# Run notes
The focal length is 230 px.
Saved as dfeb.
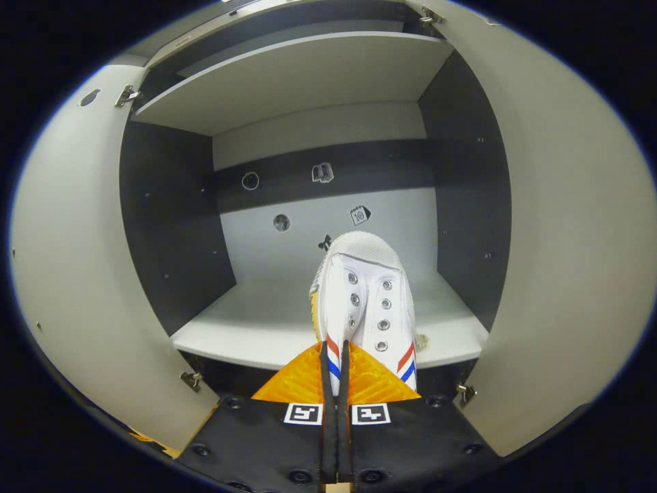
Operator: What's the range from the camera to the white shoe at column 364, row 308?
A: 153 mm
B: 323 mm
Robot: A
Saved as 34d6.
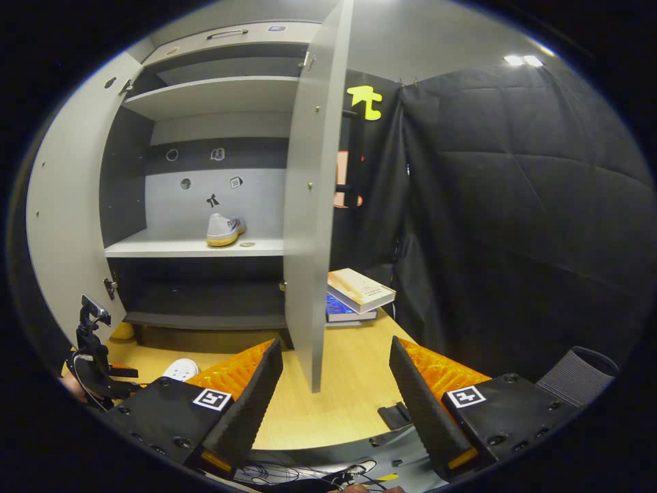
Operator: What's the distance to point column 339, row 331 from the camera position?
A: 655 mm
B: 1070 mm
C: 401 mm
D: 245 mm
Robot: A
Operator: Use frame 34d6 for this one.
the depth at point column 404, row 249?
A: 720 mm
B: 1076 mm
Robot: B
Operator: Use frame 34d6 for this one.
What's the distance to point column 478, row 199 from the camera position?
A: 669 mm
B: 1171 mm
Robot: A
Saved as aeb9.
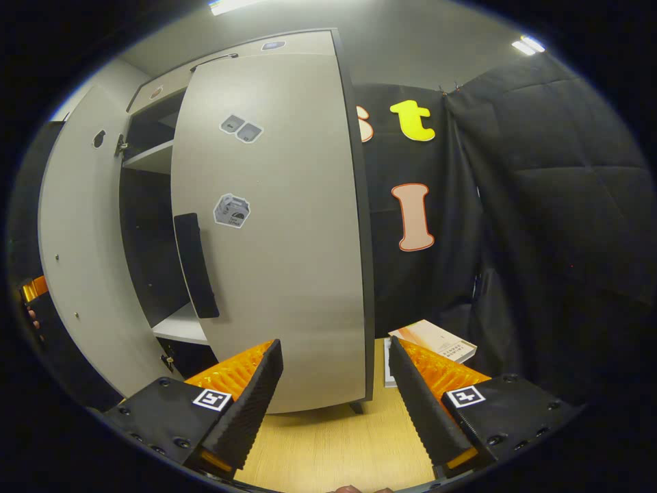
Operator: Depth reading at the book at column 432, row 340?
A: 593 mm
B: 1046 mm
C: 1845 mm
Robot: A
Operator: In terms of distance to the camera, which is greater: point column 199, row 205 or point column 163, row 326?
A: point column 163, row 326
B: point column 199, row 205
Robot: A
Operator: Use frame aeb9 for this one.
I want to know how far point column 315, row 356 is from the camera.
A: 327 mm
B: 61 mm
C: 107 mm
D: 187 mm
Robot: A
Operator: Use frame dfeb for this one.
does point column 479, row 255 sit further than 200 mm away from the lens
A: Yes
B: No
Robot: A
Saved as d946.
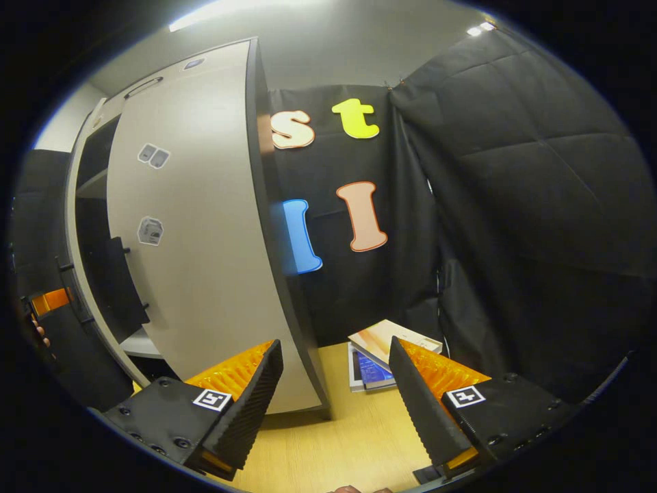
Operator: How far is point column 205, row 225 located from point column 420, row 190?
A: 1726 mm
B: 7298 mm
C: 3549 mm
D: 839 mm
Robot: D
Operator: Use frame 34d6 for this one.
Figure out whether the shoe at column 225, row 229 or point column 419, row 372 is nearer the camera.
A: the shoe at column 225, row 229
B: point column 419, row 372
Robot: B
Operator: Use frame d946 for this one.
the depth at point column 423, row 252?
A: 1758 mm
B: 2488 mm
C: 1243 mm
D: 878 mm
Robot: D
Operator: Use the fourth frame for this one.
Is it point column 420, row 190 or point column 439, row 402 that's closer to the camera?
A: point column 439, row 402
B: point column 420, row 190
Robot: A
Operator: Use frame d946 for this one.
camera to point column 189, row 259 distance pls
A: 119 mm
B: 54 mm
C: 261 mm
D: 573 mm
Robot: C
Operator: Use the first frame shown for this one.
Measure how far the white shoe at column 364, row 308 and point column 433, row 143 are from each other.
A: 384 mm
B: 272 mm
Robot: A
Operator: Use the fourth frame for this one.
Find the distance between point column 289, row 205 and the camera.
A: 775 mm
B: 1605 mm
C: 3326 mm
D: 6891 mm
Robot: A
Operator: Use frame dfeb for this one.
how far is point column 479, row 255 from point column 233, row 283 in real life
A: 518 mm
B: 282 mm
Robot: A
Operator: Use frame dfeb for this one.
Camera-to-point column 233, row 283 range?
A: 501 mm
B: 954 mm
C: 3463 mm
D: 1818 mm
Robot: A
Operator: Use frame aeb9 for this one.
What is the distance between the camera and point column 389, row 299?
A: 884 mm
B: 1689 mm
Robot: A
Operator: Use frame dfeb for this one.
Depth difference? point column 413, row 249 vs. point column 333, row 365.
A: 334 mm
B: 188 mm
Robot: A
